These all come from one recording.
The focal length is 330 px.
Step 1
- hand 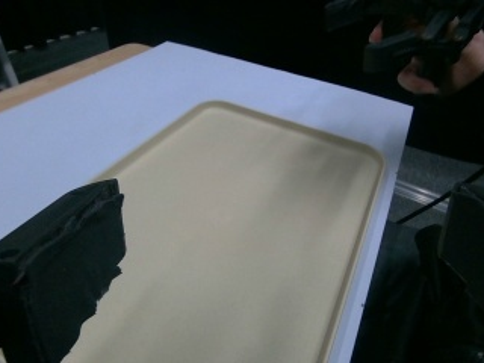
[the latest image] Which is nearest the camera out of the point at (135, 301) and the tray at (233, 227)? the point at (135, 301)
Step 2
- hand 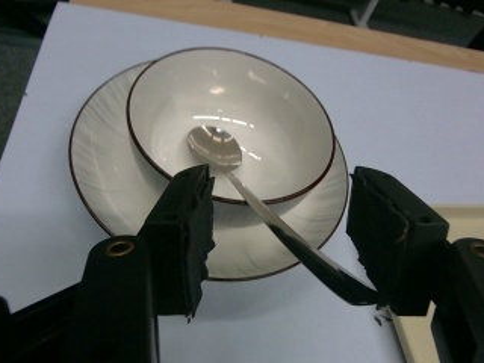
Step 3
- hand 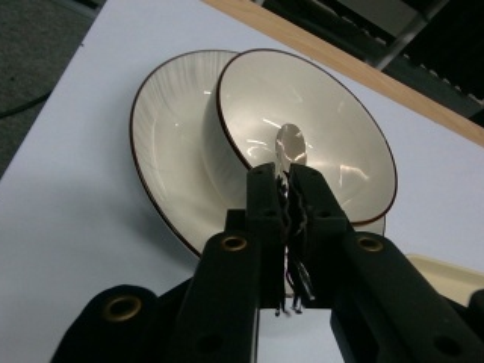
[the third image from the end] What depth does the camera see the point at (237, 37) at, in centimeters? approx. 113.3 cm
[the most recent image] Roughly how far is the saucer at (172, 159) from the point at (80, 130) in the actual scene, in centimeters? approx. 5.6 cm
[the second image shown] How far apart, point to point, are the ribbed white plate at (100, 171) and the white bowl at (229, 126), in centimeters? approx. 8.8 cm
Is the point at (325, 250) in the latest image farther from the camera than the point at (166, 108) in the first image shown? no
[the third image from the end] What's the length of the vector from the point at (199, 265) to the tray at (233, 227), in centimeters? approx. 5.3 cm
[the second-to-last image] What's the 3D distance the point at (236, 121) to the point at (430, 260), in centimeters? approx. 17.3 cm
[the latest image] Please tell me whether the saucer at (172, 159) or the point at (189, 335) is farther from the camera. the saucer at (172, 159)
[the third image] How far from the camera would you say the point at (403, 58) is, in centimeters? approx. 222.6 cm
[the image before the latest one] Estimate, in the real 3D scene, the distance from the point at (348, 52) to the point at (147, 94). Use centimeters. approx. 28.9 cm
